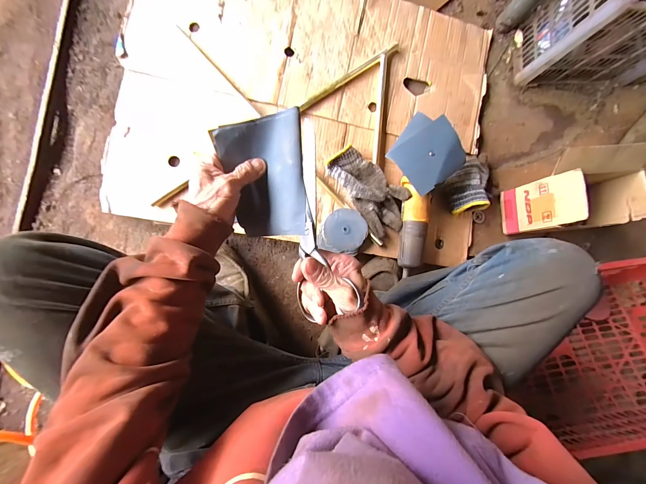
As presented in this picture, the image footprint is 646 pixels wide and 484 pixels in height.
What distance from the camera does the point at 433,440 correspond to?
189 millimetres

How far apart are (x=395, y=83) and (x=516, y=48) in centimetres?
31.9

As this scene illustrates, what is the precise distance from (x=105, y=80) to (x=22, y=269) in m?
0.583

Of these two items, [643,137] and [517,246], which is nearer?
[517,246]

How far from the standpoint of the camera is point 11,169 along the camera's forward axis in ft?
2.118

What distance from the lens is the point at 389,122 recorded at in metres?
0.672

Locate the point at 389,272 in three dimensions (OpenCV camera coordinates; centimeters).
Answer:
(15.0, 7.0, 64.3)

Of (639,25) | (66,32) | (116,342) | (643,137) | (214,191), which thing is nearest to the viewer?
(116,342)

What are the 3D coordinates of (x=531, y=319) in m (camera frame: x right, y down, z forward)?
(0.258, 0.096, 0.354)

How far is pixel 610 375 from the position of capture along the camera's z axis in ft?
2.131

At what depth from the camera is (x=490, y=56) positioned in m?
0.708

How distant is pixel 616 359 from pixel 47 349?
103.0 cm

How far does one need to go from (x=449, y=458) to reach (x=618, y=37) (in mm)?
840

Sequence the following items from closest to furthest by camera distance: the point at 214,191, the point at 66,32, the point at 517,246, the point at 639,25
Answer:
1. the point at 214,191
2. the point at 517,246
3. the point at 639,25
4. the point at 66,32

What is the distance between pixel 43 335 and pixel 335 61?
2.316ft

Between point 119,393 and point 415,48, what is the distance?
83.4 centimetres

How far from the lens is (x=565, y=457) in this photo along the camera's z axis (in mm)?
248

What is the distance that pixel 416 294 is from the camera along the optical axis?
50.6cm

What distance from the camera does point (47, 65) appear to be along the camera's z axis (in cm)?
65.2

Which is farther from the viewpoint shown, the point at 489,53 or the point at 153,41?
the point at 489,53

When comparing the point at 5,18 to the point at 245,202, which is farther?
the point at 5,18

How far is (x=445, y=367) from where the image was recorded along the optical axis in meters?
0.338

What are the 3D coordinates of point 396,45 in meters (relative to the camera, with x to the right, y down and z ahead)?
(0.170, -0.456, 0.663)
